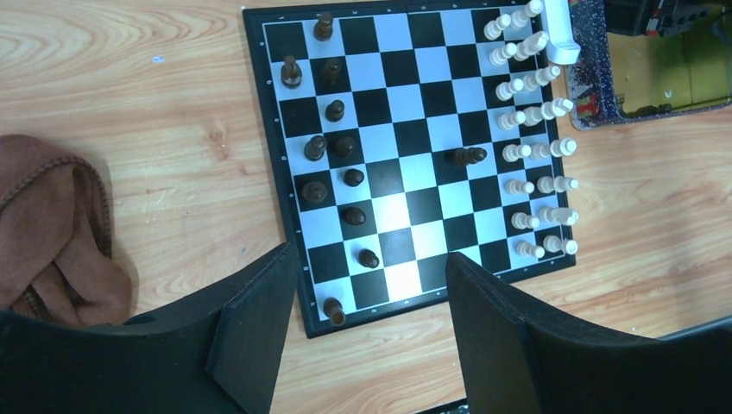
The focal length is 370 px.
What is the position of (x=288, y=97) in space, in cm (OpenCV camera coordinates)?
(-7.0, -9.5, 31.1)

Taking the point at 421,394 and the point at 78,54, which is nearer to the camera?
the point at 78,54

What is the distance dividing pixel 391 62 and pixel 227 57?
141 mm

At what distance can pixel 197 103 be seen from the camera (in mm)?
308

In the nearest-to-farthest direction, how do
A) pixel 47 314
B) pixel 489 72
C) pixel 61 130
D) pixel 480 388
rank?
pixel 480 388, pixel 47 314, pixel 61 130, pixel 489 72

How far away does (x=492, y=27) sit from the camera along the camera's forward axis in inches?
13.61

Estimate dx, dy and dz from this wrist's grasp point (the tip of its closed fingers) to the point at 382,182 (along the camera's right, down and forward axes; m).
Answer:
(0.010, -0.044, 0.183)

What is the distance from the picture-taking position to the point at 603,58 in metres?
0.344

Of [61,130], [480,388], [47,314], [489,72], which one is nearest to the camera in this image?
[480,388]

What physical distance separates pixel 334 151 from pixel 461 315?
226 mm

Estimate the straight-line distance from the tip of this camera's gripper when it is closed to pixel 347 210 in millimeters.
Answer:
177

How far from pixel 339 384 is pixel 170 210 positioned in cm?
21.5

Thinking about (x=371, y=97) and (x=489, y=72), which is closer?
(x=371, y=97)

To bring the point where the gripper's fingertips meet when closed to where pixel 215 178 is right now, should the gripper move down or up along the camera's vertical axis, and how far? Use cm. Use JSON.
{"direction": "up", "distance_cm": 4.5}

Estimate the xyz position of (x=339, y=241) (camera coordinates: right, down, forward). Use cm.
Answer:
(-2.9, 2.6, 32.4)

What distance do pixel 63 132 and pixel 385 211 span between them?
26.3 cm

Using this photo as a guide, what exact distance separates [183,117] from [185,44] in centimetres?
6.0

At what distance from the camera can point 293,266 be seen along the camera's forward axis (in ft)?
0.464

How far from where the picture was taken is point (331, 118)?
0.313 metres

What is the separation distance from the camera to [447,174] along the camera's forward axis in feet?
1.139

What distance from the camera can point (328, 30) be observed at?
0.303 metres

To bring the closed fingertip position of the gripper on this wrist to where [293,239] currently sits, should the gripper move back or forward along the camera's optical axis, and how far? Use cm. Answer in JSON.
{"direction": "forward", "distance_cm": 16.6}

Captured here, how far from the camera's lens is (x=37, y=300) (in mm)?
262

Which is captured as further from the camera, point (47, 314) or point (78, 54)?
point (78, 54)

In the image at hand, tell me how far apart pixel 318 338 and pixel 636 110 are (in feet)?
1.373

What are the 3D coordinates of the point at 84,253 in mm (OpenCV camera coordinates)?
(-209, 31, 266)

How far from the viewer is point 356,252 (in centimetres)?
32.9
